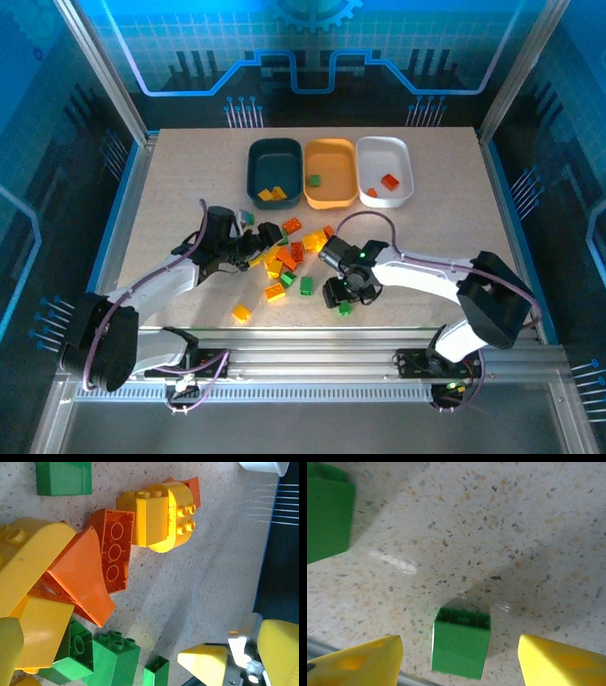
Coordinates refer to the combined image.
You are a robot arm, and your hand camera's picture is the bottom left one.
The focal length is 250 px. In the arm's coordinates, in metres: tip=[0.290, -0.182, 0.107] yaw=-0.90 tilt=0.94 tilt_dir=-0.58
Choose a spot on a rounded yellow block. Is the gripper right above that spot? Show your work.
Rounded yellow block: pixel (13, 566)
Going straight down, the gripper lands at: (41, 587)
Gap right in the picture ≈ -0.016 m
Gap up in the picture ≈ 0.017 m
Picture right, in the arm's axes = (cos(yaw), sin(yaw)) = (cos(-0.90), sin(-0.90)) = (0.622, -0.783)
Picture up, in the arm's axes = (-sin(yaw), cos(yaw)) = (0.783, 0.622)
Move = gap right × picture right + gap up × picture up = -0.016 × (0.622, -0.783) + 0.017 × (0.783, 0.622) = (0.003, 0.023) m
Target = tip + move = (0.290, -0.182) + (0.003, 0.023) = (0.293, -0.159) m
Distance to move = √(0.003² + 0.023²) = 0.023 m
Lined up (within 0.02 m)? 0.023 ≥ 0.02, so no
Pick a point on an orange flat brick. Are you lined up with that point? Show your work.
Orange flat brick: pixel (114, 551)
Going straight down, the gripper lands at: (41, 587)
Gap right in the picture ≈ 0.064 m
Gap up in the picture ≈ 0.007 m
Picture right, in the arm's axes = (cos(yaw), sin(yaw)) = (cos(-0.90), sin(-0.90)) = (0.622, -0.783)
Picture up, in the arm's axes = (-sin(yaw), cos(yaw)) = (0.783, 0.622)
Move = gap right × picture right + gap up × picture up = 0.064 × (0.622, -0.783) + 0.007 × (0.783, 0.622) = (0.045, -0.046) m
Target = tip + move = (0.290, -0.182) + (0.045, -0.046) = (0.335, -0.228) m
Distance to move = √(0.045² + (-0.046)²) = 0.064 m
Lined up (within 0.02 m)? 0.064 ≥ 0.02, so no
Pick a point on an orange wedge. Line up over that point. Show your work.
Orange wedge: pixel (82, 579)
Going straight down, the gripper lands at: (41, 587)
Gap right in the picture ≈ 0.024 m
Gap up in the picture ≈ -0.001 m
Picture right, in the arm's axes = (cos(yaw), sin(yaw)) = (cos(-0.90), sin(-0.90)) = (0.622, -0.783)
Picture up, in the arm's axes = (-sin(yaw), cos(yaw)) = (0.783, 0.622)
Move = gap right × picture right + gap up × picture up = 0.024 × (0.622, -0.783) + (-0.001) × (0.783, 0.622) = (0.014, -0.019) m
Target = tip + move = (0.290, -0.182) + (0.014, -0.019) = (0.304, -0.201) m
Distance to move = √(0.014² + (-0.019)²) = 0.024 m
Lined up to begin with (within 0.02 m)? 0.024 ≥ 0.02, so no
